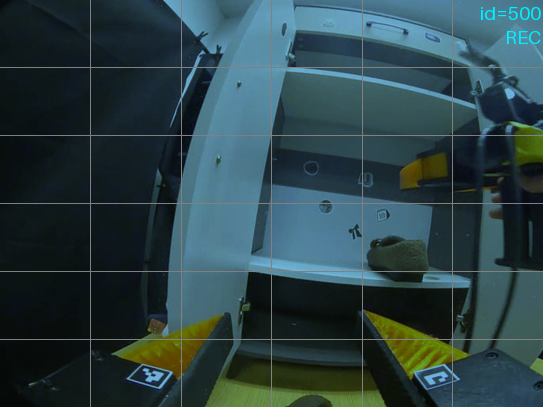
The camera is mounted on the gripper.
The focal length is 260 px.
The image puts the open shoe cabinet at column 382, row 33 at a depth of 48.5 centimeters.
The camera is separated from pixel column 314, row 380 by 44.9 centimeters.
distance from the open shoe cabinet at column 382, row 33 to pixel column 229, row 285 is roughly 74.7 centimeters
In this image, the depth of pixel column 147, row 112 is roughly 96.3 centimeters.
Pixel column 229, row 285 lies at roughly 32.9 centimeters from the camera.
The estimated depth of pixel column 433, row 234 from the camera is 62.0 centimeters.
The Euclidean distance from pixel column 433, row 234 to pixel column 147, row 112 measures 121.4 centimeters.
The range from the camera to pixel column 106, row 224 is 84.7 centimeters.
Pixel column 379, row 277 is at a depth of 42.0 centimeters.
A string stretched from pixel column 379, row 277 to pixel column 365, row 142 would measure 44.8 centimeters.
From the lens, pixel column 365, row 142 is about 67.9 centimeters away.
